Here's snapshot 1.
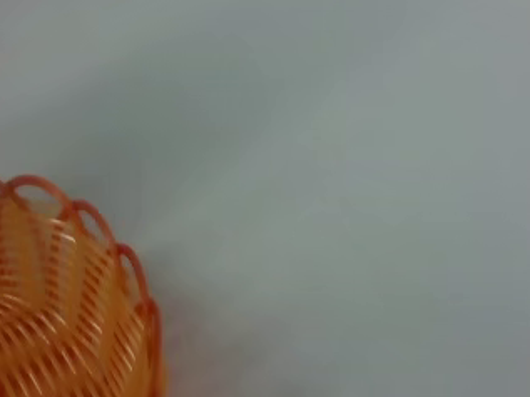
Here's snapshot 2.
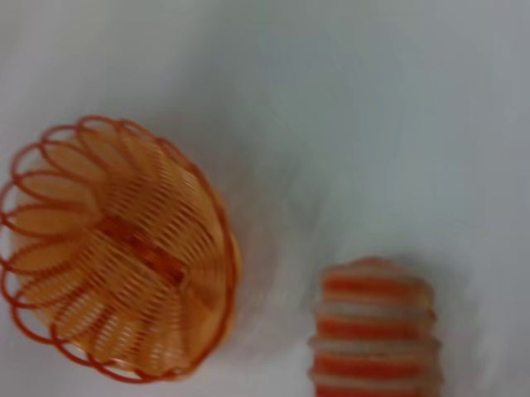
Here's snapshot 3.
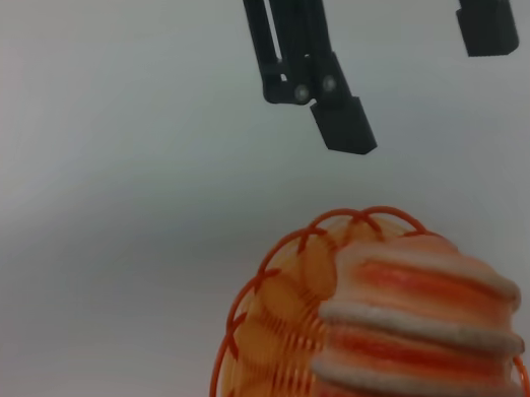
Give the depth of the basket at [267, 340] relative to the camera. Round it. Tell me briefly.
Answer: The basket at [267, 340] lies at roughly 27 centimeters from the camera.
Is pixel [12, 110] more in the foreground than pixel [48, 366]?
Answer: no
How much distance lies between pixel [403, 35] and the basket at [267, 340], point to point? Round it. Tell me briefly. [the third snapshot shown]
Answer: Straight-line distance, pixel [403, 35] to the basket at [267, 340]: 21 centimeters.
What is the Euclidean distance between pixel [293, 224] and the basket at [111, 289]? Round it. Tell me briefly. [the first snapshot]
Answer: Taking depth into account, pixel [293, 224] and the basket at [111, 289] are 9 centimeters apart.
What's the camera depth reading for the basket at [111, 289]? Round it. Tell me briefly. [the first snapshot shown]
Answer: The distance between the lens and the basket at [111, 289] is 32 centimeters.
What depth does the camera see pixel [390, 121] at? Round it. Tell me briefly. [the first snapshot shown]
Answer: From the lens, pixel [390, 121] is about 41 centimeters away.
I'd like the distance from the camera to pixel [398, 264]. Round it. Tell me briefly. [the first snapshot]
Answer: Pixel [398, 264] has a depth from the camera of 35 centimeters.
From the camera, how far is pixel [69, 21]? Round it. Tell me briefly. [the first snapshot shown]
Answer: Pixel [69, 21] is at a depth of 54 centimeters.
